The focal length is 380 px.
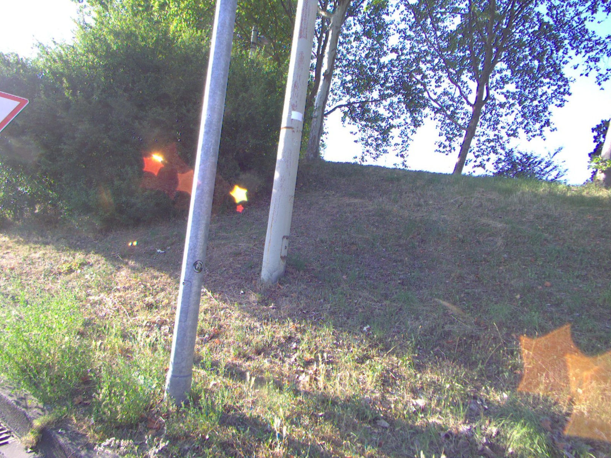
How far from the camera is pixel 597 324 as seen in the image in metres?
4.47

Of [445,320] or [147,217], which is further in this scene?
[147,217]

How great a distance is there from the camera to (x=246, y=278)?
580cm

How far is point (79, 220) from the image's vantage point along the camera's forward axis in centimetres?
841

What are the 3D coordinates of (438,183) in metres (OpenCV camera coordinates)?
(3.85, -1.25, 11.03)

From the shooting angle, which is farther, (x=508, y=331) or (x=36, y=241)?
(x=36, y=241)

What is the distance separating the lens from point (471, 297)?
5323mm

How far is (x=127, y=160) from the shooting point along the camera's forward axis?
8.85 meters

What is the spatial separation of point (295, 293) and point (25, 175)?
8.02m

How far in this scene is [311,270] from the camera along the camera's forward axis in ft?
19.8

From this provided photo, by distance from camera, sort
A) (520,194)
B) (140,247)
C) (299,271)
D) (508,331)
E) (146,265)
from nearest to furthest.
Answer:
(508,331) → (299,271) → (146,265) → (140,247) → (520,194)

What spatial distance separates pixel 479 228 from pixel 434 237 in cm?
119

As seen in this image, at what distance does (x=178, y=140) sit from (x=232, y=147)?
1400 mm

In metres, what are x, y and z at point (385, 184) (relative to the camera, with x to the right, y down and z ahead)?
(2.40, -1.29, 11.45)

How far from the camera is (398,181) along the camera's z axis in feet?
37.8

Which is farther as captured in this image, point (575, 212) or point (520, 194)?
point (520, 194)

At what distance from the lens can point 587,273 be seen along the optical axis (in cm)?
607

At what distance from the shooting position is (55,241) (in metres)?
8.54

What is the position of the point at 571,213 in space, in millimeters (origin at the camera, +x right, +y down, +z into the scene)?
(5862, -325, 8492)

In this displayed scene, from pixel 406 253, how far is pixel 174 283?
13.2ft

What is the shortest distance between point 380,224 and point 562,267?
11.0 ft

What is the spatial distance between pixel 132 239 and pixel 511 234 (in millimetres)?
7739

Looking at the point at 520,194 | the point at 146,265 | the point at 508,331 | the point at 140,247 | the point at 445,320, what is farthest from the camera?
the point at 520,194
